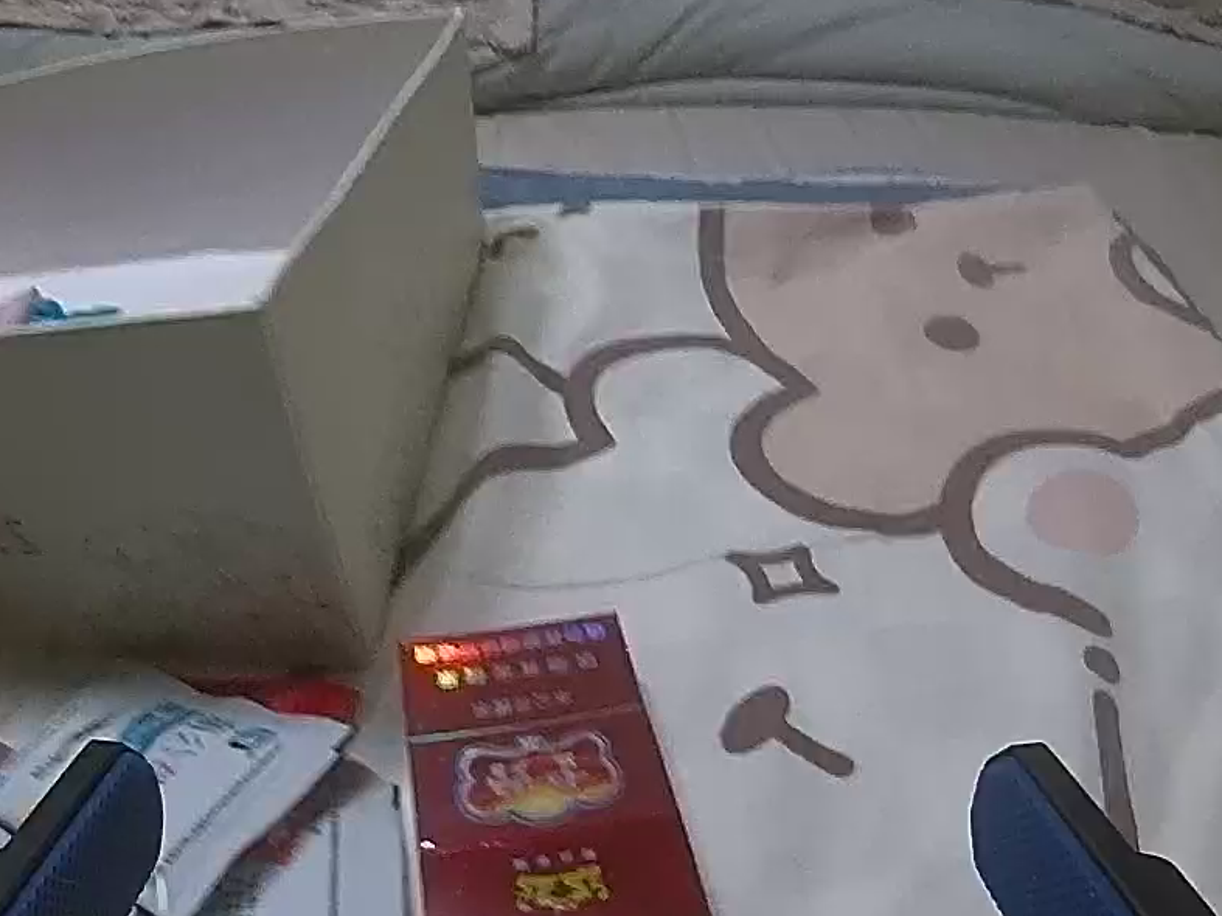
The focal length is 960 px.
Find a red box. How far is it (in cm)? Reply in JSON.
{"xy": [559, 874], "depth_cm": 17.9}
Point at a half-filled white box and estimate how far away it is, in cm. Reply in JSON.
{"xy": [179, 475], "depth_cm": 21.4}
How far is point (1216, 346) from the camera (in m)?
0.343
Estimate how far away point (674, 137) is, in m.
0.646
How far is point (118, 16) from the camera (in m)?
0.684
